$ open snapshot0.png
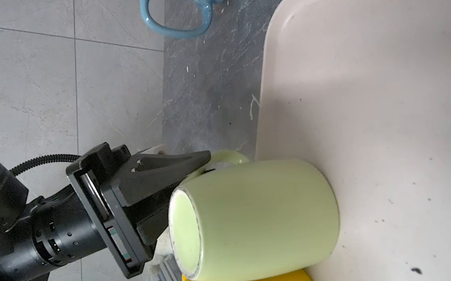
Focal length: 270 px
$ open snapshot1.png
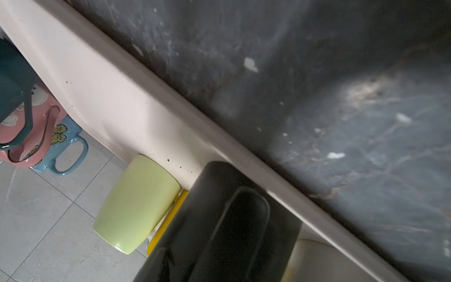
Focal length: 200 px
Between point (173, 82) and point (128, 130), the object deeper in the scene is point (128, 130).
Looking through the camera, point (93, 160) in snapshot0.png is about two hundred twelve millimetres away.
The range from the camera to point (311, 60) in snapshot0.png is two hundred nineteen millimetres.
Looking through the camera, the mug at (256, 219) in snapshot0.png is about one hundred sixty-nine millimetres away.
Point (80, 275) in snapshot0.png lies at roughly six hundred twenty-one millimetres from the camera.
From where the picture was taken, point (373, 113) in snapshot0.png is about one hundred seventy-six millimetres away.
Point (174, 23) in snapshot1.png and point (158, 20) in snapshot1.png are eight millimetres apart.
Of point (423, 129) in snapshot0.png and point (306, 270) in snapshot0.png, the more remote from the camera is point (306, 270) in snapshot0.png.
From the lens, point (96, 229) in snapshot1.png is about two hundred twenty-seven millimetres away.
